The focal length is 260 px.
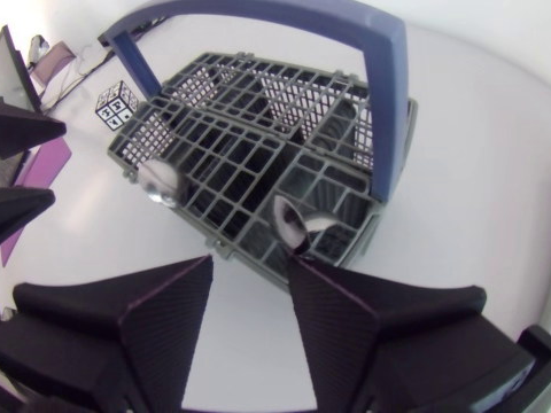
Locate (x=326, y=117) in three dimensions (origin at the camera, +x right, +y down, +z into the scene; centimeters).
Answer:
(3.3, -5.5, 15.6)

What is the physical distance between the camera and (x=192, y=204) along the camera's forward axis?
0.503 ft

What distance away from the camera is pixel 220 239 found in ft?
0.45

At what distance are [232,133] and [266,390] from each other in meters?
0.22

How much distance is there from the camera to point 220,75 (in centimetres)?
20.4

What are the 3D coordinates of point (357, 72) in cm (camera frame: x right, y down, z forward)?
(12.6, -19.6, 33.8)

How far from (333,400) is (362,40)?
0.12 meters

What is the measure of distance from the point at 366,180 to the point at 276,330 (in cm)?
16.0

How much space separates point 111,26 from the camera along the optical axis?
123mm

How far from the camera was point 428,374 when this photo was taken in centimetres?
3.8

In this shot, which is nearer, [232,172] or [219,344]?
[232,172]

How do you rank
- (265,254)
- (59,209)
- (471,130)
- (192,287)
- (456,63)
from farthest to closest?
(59,209)
(456,63)
(471,130)
(265,254)
(192,287)

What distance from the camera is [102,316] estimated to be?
0.140 feet

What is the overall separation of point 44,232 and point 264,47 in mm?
552

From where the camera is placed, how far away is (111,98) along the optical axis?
364 mm

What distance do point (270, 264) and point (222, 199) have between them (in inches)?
1.89

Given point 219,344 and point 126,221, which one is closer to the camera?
point 219,344

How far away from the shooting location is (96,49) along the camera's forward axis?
2.514 feet

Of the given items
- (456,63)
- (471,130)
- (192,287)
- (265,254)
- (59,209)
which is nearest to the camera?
(192,287)

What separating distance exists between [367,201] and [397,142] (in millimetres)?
43

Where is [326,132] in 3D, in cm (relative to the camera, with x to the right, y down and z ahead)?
(3.2, -4.5, 15.6)

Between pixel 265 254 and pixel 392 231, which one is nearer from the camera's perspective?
pixel 265 254

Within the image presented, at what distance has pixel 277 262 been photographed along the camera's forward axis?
0.425 feet
